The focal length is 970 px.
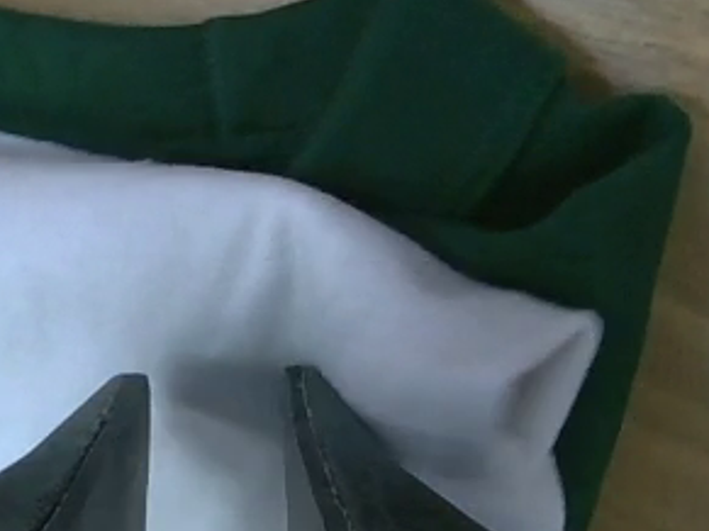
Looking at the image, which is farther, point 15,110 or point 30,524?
point 15,110

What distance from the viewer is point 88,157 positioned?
16.8cm

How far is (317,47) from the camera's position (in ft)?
0.48

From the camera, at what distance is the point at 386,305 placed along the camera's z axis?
139mm

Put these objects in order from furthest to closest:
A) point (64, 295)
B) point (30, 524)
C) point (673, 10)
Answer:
point (64, 295)
point (673, 10)
point (30, 524)

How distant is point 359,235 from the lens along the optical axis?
140mm

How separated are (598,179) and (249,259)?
0.05 meters

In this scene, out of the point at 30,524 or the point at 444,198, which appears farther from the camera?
the point at 444,198

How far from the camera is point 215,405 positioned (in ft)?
0.51

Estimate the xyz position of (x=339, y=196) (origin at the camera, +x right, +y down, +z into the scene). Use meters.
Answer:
(-0.002, -0.011, 0.147)

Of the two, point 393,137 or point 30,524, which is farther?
point 393,137

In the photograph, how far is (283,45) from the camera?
149mm

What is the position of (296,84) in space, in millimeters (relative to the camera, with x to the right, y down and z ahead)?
(-9, -28, 150)

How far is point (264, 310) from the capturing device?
0.15m

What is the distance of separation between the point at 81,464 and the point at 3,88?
9.5 cm

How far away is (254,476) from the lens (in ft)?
0.52

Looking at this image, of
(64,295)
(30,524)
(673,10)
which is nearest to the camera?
(30,524)

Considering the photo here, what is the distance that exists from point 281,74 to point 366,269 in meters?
0.04

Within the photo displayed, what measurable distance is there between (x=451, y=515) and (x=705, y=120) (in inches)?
2.77

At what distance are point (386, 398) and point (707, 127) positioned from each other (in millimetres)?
57

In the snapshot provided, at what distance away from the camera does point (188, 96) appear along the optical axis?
0.516ft

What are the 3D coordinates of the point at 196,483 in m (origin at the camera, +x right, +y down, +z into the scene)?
(-0.027, 0.037, 0.160)

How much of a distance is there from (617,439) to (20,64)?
0.12m
